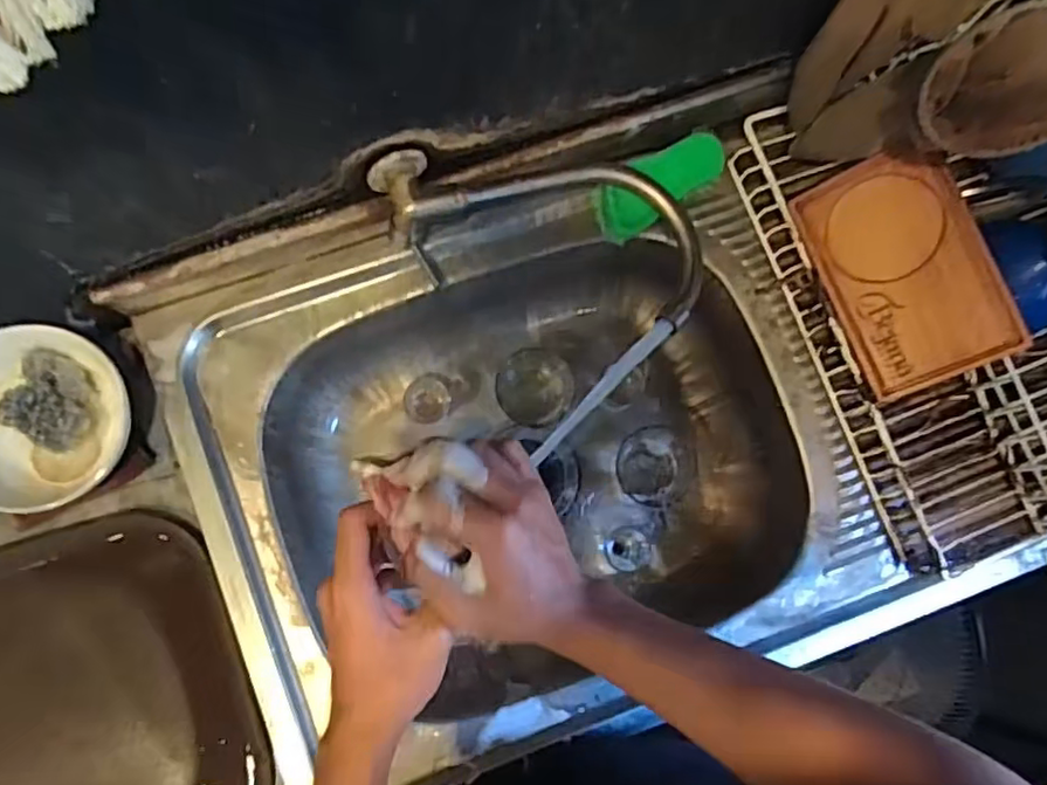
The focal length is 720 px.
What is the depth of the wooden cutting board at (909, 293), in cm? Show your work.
Edges: (856, 164), (953, 376)
Physical size: about 19.9 cm
Apparent size = sqrt((953 - 856)^2 + (376 - 164)^2) = 233 px
Distance = focal length * physical size / apparent size = 720 * 19.9 / 233 = 61.5 cm
